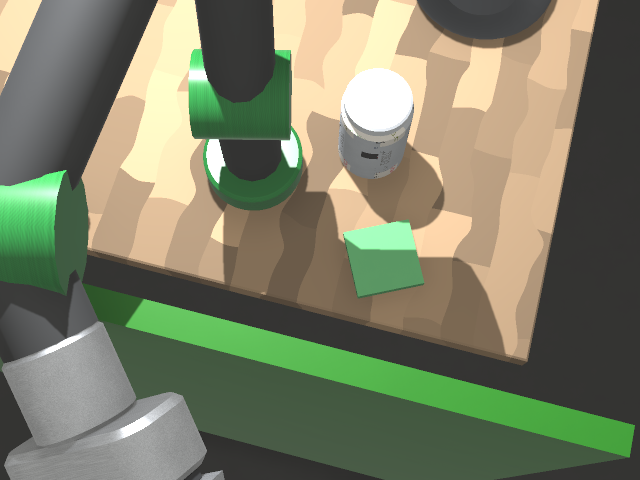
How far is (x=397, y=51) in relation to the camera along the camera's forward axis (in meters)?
1.03

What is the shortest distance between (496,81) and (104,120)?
568mm

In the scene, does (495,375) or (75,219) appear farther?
(495,375)

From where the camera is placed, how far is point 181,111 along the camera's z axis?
1005 millimetres

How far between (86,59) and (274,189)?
0.43 metres

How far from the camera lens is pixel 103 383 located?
0.54m

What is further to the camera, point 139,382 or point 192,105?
point 139,382

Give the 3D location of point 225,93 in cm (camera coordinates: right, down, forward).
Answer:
(-7.7, -12.0, 77.7)

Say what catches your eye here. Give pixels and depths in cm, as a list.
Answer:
- jar (375,123): 86.4 cm

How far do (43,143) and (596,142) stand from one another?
145.5cm

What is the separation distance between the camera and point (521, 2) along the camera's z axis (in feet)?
3.39

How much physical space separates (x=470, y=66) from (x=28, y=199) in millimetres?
622

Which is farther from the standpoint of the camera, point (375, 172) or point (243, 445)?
point (243, 445)

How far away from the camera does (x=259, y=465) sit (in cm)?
163.8

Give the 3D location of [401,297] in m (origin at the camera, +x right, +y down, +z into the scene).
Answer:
(0.082, 0.058, 0.952)

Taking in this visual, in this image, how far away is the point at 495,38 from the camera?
3.328ft

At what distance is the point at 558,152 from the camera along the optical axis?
3.265 feet

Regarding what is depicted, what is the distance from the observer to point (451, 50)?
102.6cm
